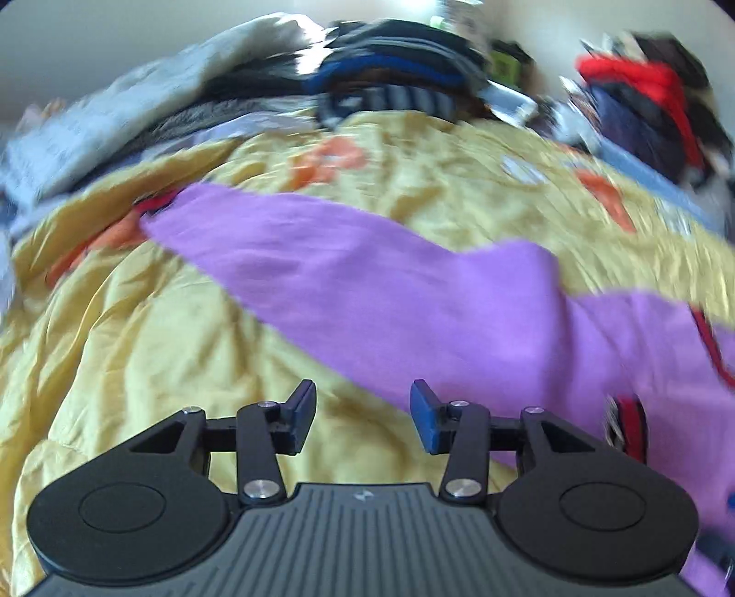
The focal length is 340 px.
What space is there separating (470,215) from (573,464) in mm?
263

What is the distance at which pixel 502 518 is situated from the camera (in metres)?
0.05

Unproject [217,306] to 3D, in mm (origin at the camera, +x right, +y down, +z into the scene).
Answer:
(-88, 0, 196)

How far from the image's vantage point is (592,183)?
392 mm

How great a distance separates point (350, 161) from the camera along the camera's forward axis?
31.5 cm

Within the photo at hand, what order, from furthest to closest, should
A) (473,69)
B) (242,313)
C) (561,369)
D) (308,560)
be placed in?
(473,69) → (242,313) → (561,369) → (308,560)

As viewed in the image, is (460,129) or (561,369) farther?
(460,129)

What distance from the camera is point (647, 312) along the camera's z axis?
0.22m

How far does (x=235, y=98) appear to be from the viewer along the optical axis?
545mm

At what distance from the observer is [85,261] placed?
225mm

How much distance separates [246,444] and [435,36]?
1.898 ft

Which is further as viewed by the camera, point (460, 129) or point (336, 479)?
point (460, 129)

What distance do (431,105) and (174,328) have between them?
43.8cm

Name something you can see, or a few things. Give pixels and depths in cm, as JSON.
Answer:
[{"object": "yellow quilt", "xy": [161, 345], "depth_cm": 18.1}, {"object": "purple sweater", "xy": [367, 285], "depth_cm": 21.9}]

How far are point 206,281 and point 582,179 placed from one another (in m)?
0.49

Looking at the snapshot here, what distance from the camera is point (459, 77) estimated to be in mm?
417

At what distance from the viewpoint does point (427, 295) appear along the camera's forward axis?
21.8cm

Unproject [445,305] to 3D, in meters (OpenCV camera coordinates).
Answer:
(0.052, 0.000, 0.213)
